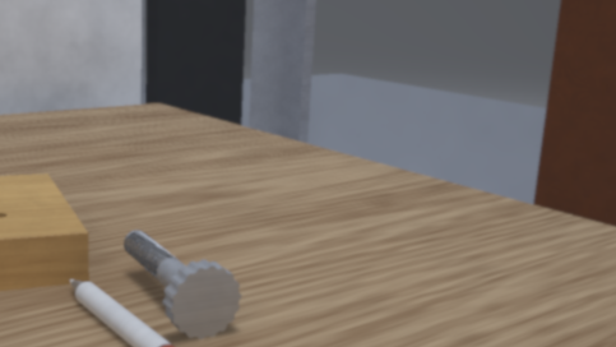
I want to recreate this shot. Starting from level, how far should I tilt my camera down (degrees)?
13°
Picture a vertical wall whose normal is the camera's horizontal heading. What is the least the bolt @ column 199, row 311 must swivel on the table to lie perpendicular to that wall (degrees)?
32°
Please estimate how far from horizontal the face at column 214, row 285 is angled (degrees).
90°
